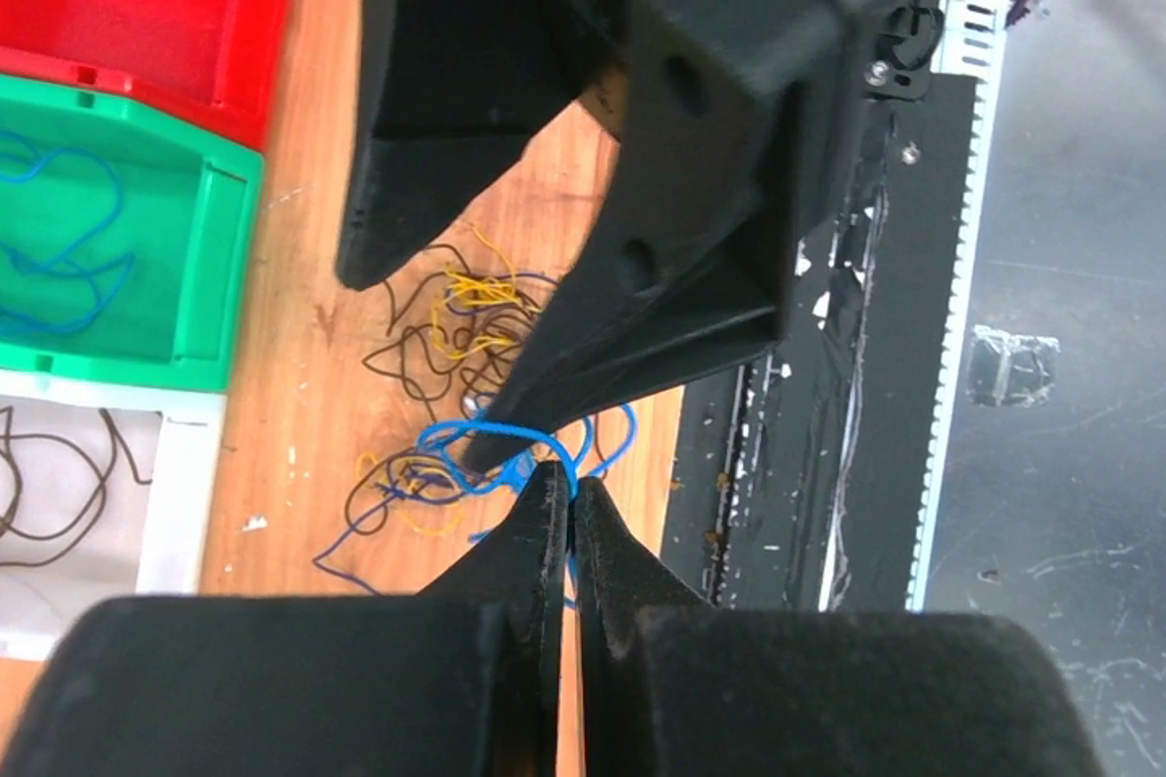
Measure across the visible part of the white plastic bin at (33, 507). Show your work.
True size ≈ 11.9 cm
Opposite edges: (14, 656), (50, 379)
Apparent size = √((50 − 14)² + (656 − 379)²) = 279 px
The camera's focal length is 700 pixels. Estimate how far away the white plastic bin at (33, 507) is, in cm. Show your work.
Distance = focal length × true size / apparent size = 700 × 11.9 / 279 = 29.9 cm
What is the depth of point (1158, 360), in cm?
44.0
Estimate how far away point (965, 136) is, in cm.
41.8
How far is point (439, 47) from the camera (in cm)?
14.6
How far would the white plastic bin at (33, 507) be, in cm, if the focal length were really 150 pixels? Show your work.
Distance = focal length × true size / apparent size = 150 × 11.9 / 279 = 6.4 cm
